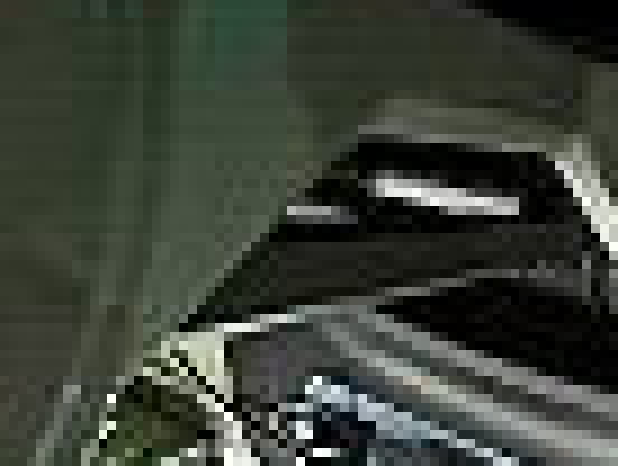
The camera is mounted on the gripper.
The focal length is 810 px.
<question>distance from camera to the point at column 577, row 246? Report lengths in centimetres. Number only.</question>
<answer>27.9</answer>
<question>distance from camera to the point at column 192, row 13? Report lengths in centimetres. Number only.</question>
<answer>10.4</answer>
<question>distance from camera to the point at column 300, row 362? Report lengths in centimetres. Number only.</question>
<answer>49.3</answer>
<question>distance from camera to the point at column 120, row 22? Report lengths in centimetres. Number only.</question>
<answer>8.4</answer>
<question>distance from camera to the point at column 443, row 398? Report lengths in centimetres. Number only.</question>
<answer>43.2</answer>
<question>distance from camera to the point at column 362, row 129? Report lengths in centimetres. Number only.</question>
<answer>15.4</answer>
